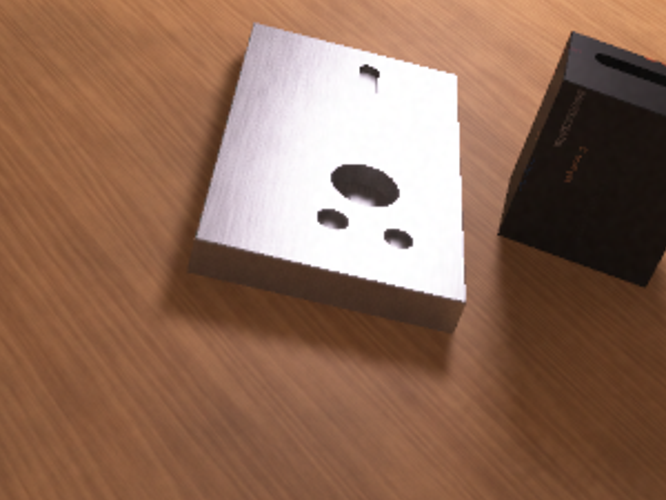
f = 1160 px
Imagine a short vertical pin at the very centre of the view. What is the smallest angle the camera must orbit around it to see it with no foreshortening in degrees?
approximately 38 deg
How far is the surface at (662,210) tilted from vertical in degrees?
approximately 0 deg
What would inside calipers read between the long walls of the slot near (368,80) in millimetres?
approximately 9 mm
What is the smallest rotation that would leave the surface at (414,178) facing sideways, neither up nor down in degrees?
approximately 90 deg
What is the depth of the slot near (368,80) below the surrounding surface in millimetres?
approximately 4 mm
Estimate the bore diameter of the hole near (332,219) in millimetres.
approximately 12 mm
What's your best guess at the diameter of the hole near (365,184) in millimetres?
approximately 27 mm
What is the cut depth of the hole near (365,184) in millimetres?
approximately 9 mm
